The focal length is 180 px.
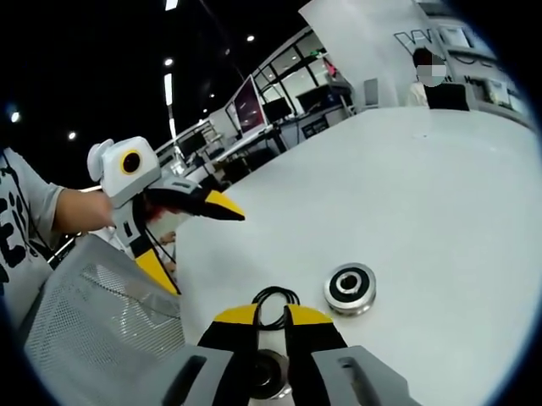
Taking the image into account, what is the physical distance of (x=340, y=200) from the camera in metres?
0.24

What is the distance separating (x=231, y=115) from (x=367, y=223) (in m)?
5.13

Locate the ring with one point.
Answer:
[275,298]

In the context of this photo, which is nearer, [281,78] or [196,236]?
[196,236]

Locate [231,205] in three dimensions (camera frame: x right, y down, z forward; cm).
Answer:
(-4.4, -1.1, 19.0)

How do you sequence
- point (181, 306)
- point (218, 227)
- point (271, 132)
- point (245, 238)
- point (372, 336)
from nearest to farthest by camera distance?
point (372, 336) → point (181, 306) → point (245, 238) → point (218, 227) → point (271, 132)

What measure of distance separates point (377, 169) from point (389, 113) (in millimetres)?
611

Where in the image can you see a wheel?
(351, 288)

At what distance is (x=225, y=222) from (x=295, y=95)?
3789 millimetres

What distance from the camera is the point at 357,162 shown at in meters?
0.32

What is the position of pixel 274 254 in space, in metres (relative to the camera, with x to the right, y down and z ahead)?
(0.003, 0.047, 0.218)

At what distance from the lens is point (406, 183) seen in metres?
0.20

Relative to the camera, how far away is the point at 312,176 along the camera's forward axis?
0.36 m

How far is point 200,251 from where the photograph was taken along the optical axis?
1.022 feet

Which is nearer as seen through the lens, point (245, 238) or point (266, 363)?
point (266, 363)

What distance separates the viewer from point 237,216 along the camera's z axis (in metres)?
0.19

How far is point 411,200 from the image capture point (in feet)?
0.57

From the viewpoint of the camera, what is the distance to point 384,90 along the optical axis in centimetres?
137.6

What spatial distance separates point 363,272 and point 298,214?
15.7cm
